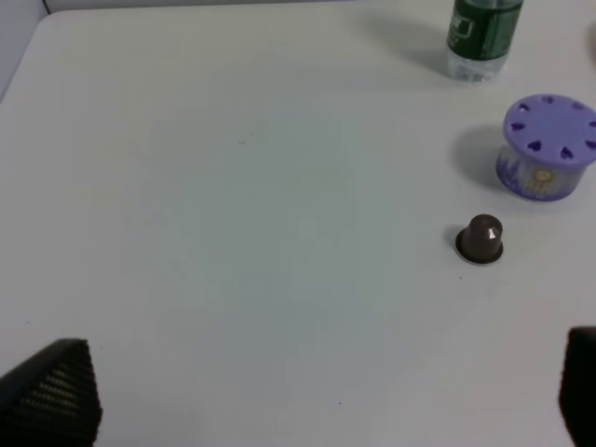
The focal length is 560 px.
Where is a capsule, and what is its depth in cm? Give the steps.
Pixel: (480, 240)
Endpoints: (479, 215), (479, 263)
Apparent size = 263 - 215 = 48 px
Real size ≈ 3.6 cm
Distance = focal length · real size / apparent size = 560 · 3.6 / 48 = 42.0 cm
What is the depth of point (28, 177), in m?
0.50
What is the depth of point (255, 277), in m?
0.43
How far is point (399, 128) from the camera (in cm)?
52.3
